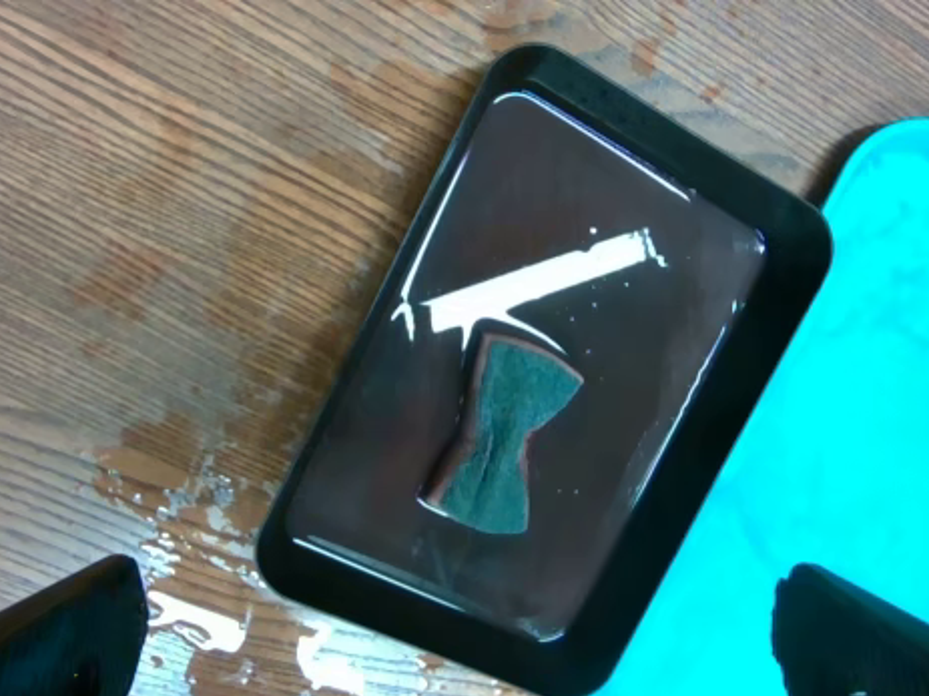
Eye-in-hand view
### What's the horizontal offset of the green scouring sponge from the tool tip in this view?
3.0 centimeters right

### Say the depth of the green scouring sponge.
around 30.8 centimeters

